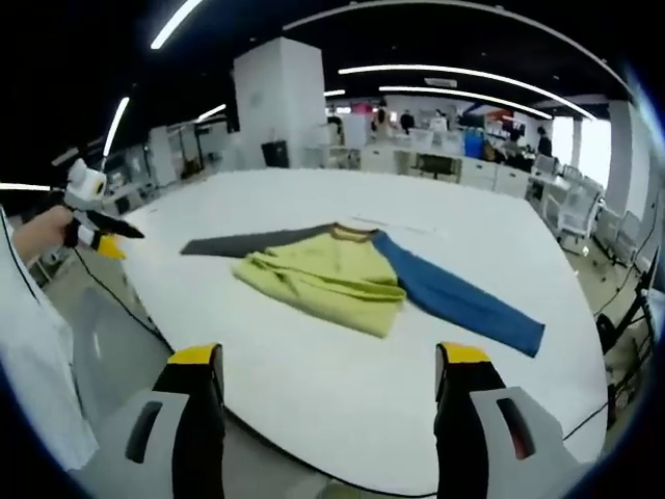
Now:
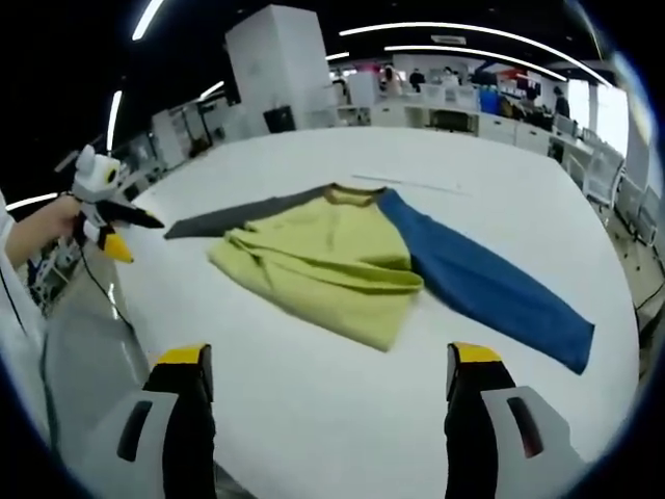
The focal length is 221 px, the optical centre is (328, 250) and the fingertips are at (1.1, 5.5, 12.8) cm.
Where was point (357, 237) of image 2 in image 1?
[358, 264]
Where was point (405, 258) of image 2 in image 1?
[393, 279]
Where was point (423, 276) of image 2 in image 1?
[406, 290]
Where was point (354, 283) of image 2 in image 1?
[356, 293]
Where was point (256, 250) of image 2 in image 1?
[280, 269]
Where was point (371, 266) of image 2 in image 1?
[368, 283]
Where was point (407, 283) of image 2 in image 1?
[394, 294]
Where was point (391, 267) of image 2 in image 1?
[382, 284]
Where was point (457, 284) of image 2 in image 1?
[430, 297]
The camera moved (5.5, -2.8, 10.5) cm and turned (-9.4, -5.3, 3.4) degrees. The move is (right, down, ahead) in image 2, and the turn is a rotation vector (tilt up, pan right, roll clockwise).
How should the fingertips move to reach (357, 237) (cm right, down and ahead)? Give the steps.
Match in image 1: (358, 264)
Lens distortion: small
Corrected for the turn = (358, 264) rotated by (9.4, 5.3, -3.4) degrees = (379, 225)
Parallax in x = 379 − 357 = 22 px
Pixels from centre = 379 − 328 = 51 px
Depth = (focal length × move right − pixels from centre × move ahead) ÷ parallax = (221 × 5.5 − 51 × 10.5) ÷ 22 = (1215.5 − 535.5) ÷ 22 = 680 ÷ 22 = 30.9 cm
Right of the camera = (x − centre x) × depth ÷ focal length = (357 − 328) × 30.9 ÷ 221 = 4.1 cm
Down from the camera = (y − centre y) × depth ÷ focal length = (237 − 250) × 30.9 ÷ 221 = -1.8 cm
Offset = (right, down, depth) − fingertips = (4.1, -1.8, 30.9) − (1.1, 5.5, 12.8) = (3.0, -7.3, 18.1) cm
Would closing now pinch that exact spot? no
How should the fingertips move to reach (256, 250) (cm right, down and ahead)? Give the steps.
Match in image 1: (280, 269)
Lens distortion: small
Corrected for the turn = (280, 269) rotated by (9.4, 5.3, -3.4) degrees = (301, 235)
Parallax in x = 301 − 256 = 45 px
Pixels from centre = 301 − 328 = -27 px
Depth = (focal length × move right − pixels from centre × move ahead) ÷ parallax = (221 × 5.5 − (-27) × 10.5) ÷ 45 = (1215.5 − (-283.5)) ÷ 45 = 1499 ÷ 45 = 33.3 cm
Right of the camera ≈ -11.4 cm
Down from the camera ≈ 0.0 cm
Offset = (right, down, depth) − fingertips = (-11.4, 0.0, 33.3) − (1.1, 5.5, 12.8) = (-12.5, -5.5, 20.5) cm
Would closing now pinch that exact spot? no
